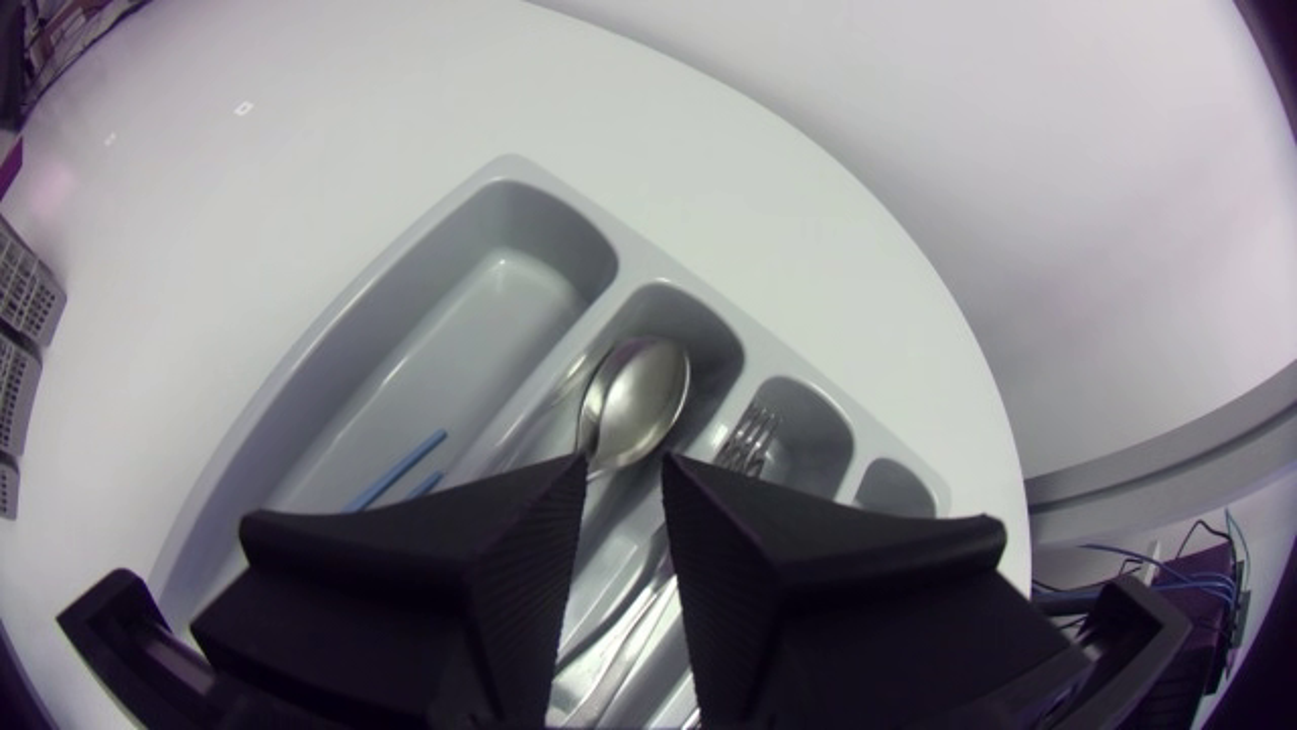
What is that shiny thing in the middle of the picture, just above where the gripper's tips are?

It's a metal spoon, resting on another one.

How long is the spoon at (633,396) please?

about 6.9cm

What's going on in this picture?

A black two-fingered gripper is held over a grey divided tray of cutlery sitting on a white table.

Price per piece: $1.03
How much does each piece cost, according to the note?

$1.03 per piece

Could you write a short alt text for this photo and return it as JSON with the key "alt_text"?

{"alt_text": "A black gripper over a grey cutlery tray on a white table"}

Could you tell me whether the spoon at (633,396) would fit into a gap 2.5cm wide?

no

